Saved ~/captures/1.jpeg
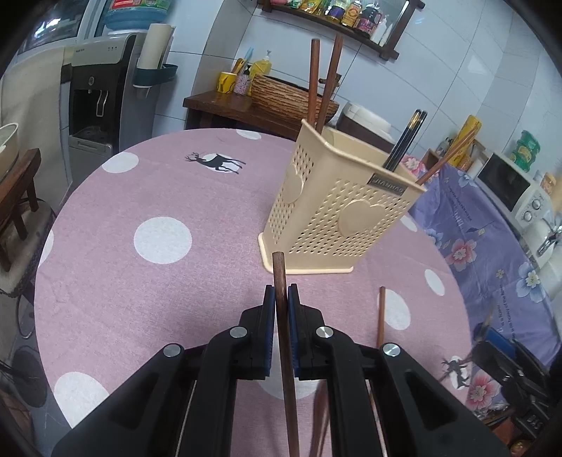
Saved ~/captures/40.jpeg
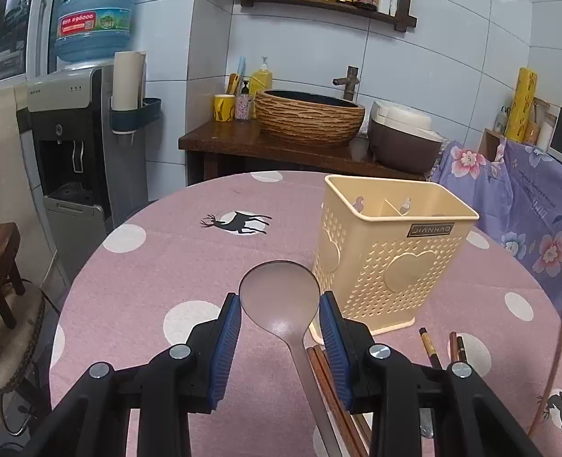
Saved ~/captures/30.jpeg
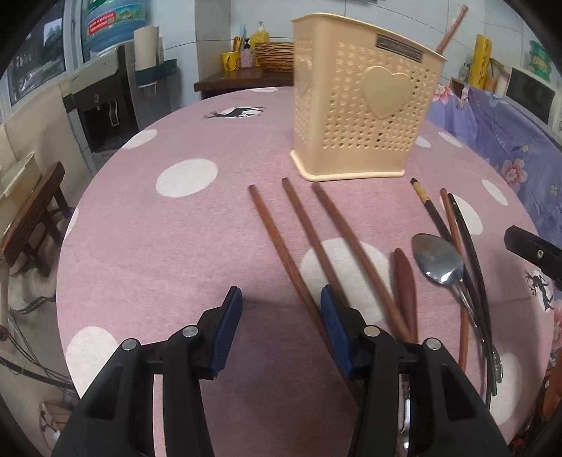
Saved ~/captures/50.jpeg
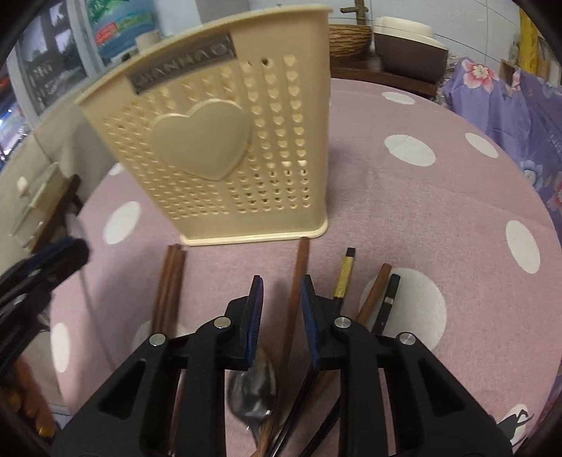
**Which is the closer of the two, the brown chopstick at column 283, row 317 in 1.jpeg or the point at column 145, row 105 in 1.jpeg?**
Should be the brown chopstick at column 283, row 317 in 1.jpeg.

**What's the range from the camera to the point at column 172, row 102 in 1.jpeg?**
Estimated at 27.1 in.

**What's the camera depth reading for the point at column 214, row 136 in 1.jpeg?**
Roughly 17.3 in from the viewpoint.

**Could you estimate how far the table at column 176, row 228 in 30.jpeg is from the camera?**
I'd estimate 6.3 in.

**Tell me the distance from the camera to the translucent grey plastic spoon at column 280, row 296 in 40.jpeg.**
About 5.4 in from the camera.

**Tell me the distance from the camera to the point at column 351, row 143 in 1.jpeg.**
It's roughly 8.2 in from the lens.

